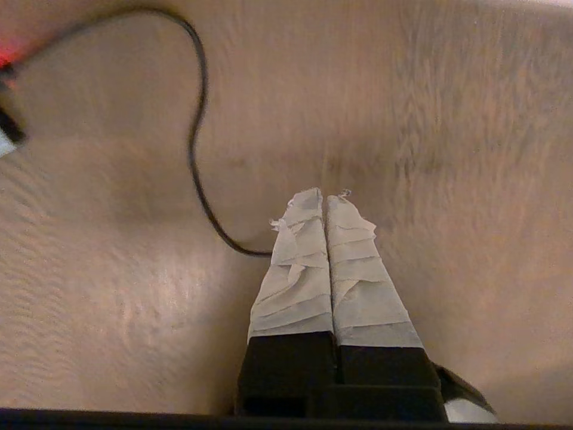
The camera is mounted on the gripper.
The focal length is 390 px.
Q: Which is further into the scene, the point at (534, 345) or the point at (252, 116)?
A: The point at (534, 345) is deeper.
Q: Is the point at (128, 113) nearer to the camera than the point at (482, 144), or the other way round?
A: The point at (128, 113), it seems.
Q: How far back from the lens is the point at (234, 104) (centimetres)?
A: Close to 57.1 cm.
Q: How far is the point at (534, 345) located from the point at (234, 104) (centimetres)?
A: Best guess: 101.3 cm.
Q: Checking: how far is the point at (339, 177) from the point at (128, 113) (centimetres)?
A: Just about 34.6 cm.
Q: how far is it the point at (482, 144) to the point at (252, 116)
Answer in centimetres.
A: roughly 46.0 cm
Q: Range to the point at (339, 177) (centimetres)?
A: Roughly 67.1 cm from the viewpoint.
